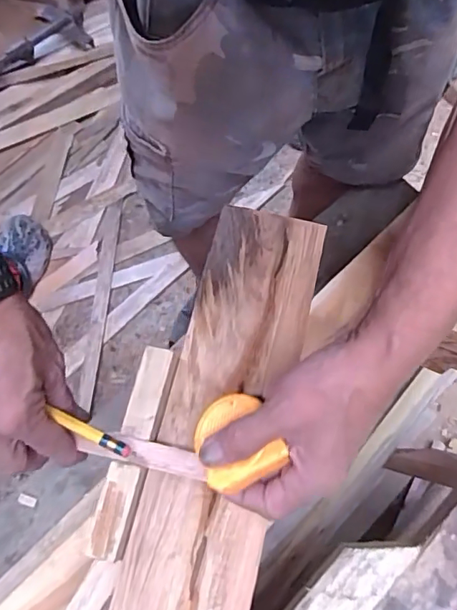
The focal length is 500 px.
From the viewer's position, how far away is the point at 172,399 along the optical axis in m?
0.427

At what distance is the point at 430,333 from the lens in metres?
0.288

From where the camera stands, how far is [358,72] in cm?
49.0

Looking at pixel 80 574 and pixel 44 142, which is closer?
pixel 80 574

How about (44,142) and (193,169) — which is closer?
(193,169)

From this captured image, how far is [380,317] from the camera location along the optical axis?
0.300 meters

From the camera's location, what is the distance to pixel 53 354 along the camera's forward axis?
378 mm

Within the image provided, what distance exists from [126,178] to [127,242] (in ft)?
0.592

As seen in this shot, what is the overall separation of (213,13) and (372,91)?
0.182 meters

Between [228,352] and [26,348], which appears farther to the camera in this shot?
[228,352]

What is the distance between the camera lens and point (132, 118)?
0.564 m

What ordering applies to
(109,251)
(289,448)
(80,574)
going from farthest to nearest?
(109,251), (80,574), (289,448)

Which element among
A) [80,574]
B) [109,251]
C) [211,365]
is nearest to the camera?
[211,365]

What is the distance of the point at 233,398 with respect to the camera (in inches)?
13.82

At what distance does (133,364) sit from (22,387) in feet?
2.607

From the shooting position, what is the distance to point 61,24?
4.439 feet

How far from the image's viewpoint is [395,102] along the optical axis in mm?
519

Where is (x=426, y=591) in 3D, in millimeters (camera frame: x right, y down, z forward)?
(169, 243, 426)

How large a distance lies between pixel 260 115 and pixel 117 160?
86.0 centimetres

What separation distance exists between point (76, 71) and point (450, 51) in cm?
112.9

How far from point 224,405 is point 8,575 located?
0.475 m

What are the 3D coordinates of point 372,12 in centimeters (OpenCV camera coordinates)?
(12.5, -25.4, 42.8)

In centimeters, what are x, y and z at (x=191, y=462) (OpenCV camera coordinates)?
(-2.7, 11.8, 38.3)
